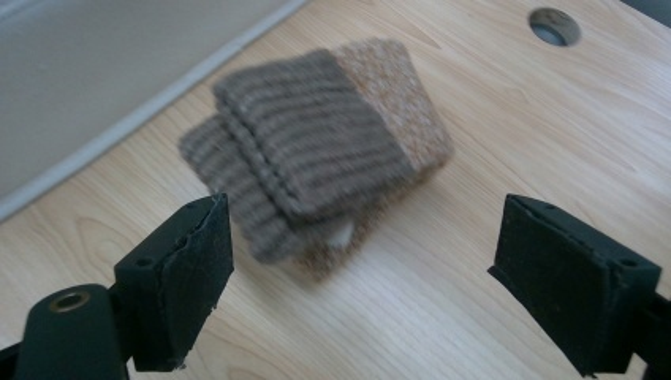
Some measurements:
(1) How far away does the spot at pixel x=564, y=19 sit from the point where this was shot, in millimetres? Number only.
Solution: 319
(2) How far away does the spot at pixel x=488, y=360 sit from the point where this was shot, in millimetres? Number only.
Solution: 193
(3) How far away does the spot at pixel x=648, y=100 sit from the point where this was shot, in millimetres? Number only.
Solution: 286
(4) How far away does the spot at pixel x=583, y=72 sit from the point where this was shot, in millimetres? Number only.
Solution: 292
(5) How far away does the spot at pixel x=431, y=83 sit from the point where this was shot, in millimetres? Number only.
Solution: 272
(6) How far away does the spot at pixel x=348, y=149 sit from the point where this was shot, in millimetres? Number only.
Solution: 156
